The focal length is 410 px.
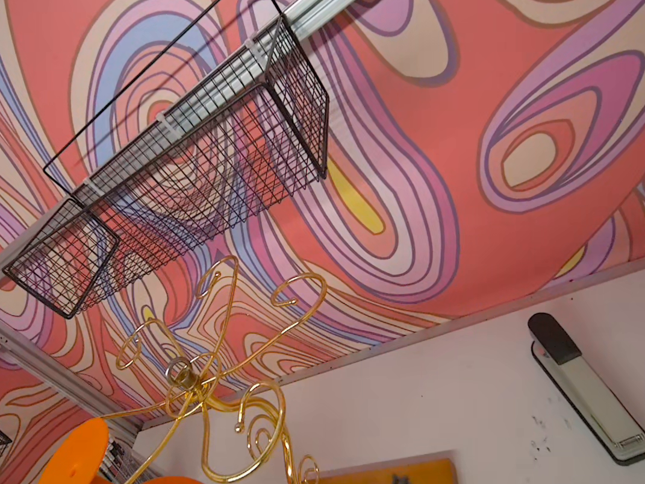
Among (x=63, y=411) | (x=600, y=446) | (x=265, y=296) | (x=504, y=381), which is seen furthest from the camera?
(x=63, y=411)

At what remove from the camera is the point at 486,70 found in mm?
465

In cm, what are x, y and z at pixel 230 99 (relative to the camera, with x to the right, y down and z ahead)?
(-10.4, -14.5, 45.1)

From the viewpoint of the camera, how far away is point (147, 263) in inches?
25.49

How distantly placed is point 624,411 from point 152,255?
2.024 ft

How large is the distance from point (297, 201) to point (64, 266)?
43.5 cm

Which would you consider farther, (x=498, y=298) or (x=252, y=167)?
(x=498, y=298)

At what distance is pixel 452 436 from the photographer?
0.506 meters

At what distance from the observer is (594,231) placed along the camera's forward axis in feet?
1.830

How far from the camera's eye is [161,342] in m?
0.759

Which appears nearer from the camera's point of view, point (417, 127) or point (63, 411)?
point (417, 127)

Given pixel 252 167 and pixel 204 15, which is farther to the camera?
pixel 252 167

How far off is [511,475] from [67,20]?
0.691 meters

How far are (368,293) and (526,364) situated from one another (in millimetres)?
231

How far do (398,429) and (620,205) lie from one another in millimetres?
379

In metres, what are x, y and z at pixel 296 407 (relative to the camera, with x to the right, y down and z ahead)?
(-0.050, 0.271, 0.680)

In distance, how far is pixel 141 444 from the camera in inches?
33.31

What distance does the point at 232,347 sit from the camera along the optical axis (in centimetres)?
74.7

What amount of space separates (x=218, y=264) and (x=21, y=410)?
534 mm

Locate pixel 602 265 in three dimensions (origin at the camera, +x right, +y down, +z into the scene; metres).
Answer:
(0.370, 0.033, 0.584)

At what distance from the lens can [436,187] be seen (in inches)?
21.34

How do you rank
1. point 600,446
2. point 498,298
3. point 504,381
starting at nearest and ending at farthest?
point 600,446 < point 504,381 < point 498,298

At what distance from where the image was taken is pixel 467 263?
1.966 ft
